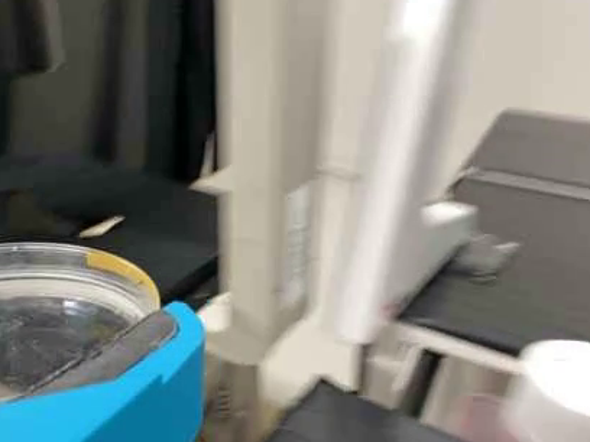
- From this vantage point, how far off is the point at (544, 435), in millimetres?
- 225 mm.
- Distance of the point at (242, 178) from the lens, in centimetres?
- 25.1 cm.
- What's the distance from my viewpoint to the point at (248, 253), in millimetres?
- 261 mm.
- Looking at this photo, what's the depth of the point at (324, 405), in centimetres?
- 25.0 cm.
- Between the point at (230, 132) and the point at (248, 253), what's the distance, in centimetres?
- 4.9 cm.
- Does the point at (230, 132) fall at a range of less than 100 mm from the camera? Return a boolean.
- False
